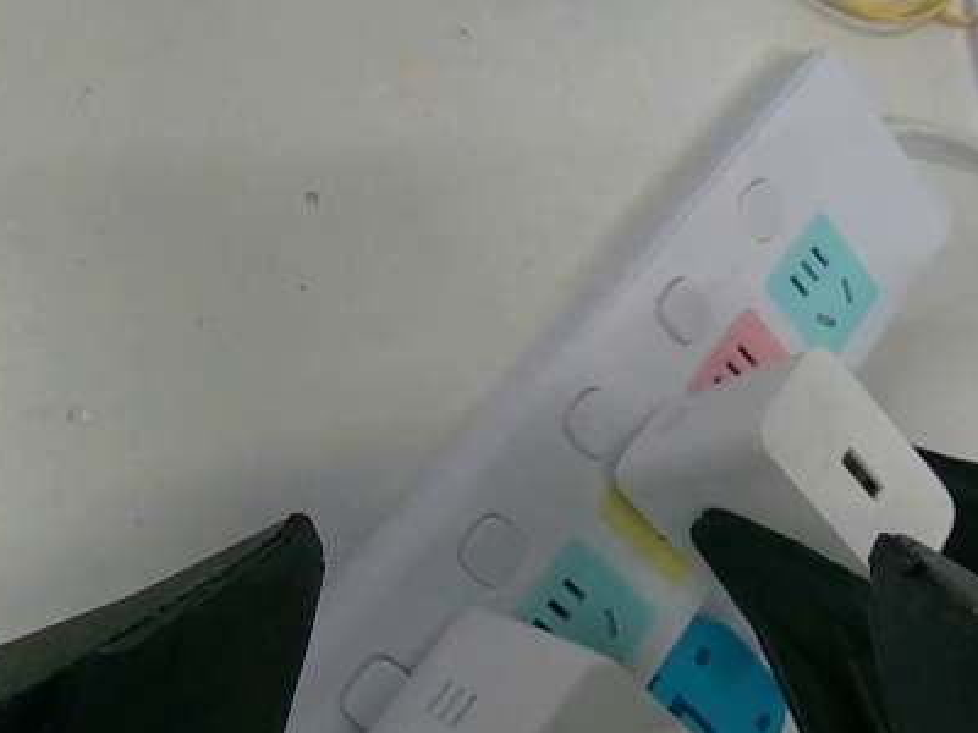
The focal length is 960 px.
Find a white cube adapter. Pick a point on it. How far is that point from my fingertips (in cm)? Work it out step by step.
Where the fingertips would meet: at (591, 550), depth ≈ 14.9 cm
White cube adapter: at (788, 448), depth ≈ 19.4 cm
Ahead = object depth - fingertip depth = 19.4 - 14.9 = 4.5 cm
Right of the fingertips ≈ 3.8 cm
Down from the fingertips ≈ -1.5 cm
Total distance = √(ahead² + right² + down²) = √(4.5² + 3.8² + (-1.5)²) = 6.1 cm
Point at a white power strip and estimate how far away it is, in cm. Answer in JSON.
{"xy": [798, 247], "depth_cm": 28.4}
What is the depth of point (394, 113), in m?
0.250
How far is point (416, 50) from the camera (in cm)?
25.3
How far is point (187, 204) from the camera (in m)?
0.223
